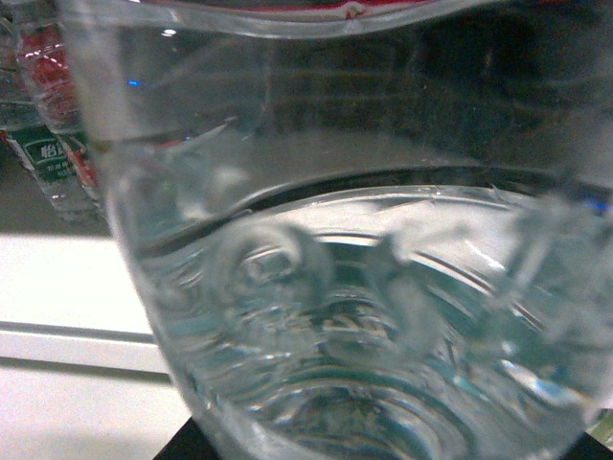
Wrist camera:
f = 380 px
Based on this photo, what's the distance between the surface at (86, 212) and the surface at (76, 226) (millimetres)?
27
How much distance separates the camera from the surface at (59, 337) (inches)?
12
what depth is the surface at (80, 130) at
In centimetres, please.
31
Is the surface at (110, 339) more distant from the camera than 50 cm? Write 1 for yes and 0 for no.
0
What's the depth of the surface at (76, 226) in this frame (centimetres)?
42
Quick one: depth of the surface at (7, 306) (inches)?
13
